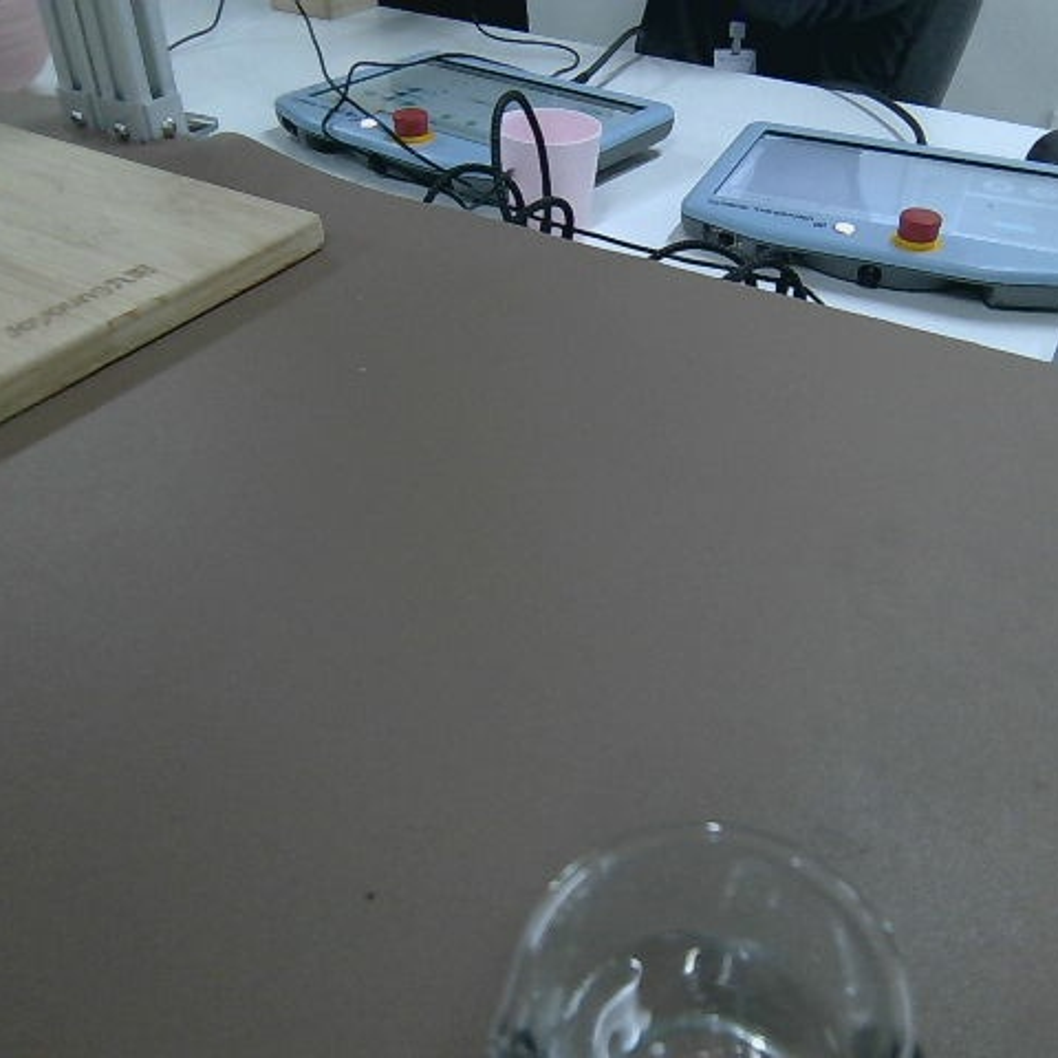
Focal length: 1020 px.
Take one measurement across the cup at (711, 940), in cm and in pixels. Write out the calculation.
True size ≈ 8.4 cm
Endpoints: (521, 940), (891, 940)
Size in the image = 891 - 521 = 370 px
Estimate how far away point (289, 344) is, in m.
0.42
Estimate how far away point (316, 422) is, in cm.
38.2
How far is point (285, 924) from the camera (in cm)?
23.0
